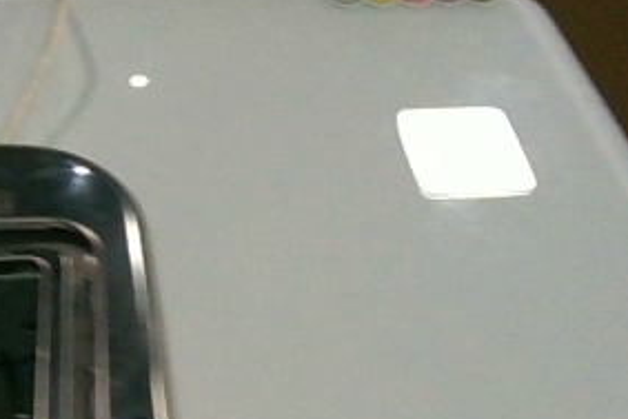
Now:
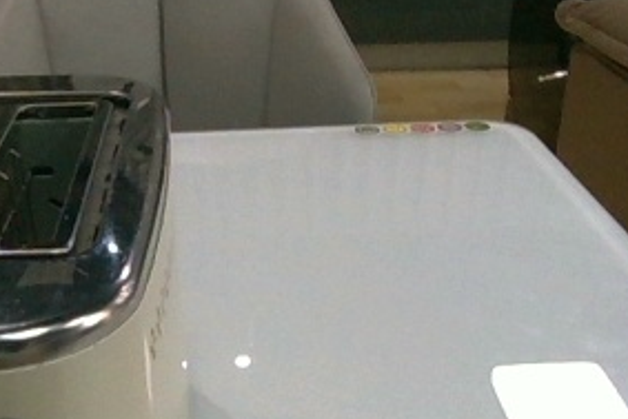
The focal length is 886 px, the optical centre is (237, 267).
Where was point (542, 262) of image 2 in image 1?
[566, 244]
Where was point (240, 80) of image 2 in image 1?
out of view
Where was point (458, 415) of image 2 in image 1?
out of view
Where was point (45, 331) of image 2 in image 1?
out of view
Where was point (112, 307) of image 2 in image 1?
out of view
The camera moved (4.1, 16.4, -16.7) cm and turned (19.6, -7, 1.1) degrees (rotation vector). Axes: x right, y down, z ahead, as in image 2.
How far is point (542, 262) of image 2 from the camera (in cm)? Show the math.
Same point in image 1: (566, 244)
Lens distortion: small
Without the rotation = (566, 244) rotated by (-19.6, 7, -1.1) degrees = (721, 557)
Shift in y = 557 − 262 = 295 px
Pixels from centre = 557 − 267 = 290 px
Depth = (focal length × move down − pixels from centre × move ahead) / shift = (886 × 16.4 − 290 × (-16.7)) / 295 = (14530.4 − (-4843)) / 295 = 19373.4 / 295 = 65.7 cm
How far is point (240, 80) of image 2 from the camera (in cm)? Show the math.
Same point in image 1: out of view, so can't triangulate
Depth ≈ 104.8 cm
